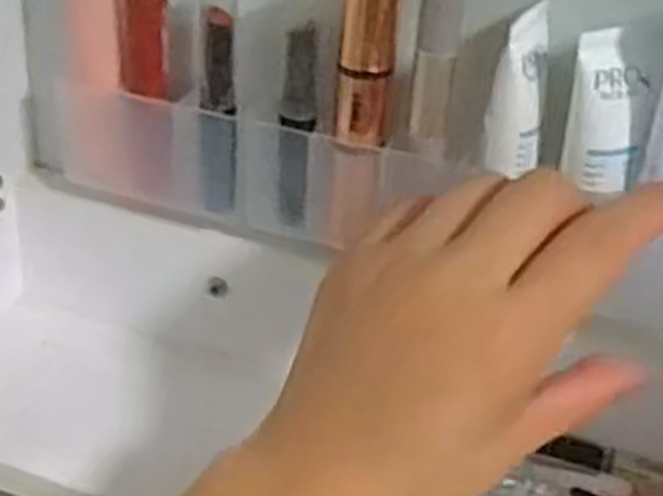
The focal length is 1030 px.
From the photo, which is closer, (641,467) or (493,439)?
(493,439)

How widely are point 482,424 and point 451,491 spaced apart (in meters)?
0.022

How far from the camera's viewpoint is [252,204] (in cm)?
38.0

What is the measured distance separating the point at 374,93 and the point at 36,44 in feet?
0.505

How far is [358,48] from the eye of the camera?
33.8 cm

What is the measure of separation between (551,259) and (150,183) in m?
0.169

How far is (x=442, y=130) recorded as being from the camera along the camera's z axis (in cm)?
34.3

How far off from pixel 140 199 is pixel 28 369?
8.6 centimetres

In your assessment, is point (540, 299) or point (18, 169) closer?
point (540, 299)

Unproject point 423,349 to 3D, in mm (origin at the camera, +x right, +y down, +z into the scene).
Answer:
(25, 27, 285)

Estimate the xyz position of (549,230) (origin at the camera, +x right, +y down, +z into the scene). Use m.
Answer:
(0.060, -0.005, 0.290)

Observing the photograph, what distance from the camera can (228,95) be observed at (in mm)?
366

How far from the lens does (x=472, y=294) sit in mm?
286

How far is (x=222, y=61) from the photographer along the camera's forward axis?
36.2cm

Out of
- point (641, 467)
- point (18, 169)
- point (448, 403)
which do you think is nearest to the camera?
point (448, 403)

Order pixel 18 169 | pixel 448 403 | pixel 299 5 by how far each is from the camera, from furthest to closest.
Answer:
pixel 18 169, pixel 299 5, pixel 448 403

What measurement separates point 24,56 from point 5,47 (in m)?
0.012

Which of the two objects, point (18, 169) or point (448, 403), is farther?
point (18, 169)

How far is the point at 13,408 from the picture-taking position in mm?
394

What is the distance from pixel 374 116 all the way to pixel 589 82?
7.3cm

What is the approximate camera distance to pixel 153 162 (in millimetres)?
387

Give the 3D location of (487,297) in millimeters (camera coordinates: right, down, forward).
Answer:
(42, 13, 285)

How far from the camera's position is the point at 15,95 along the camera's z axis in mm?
409
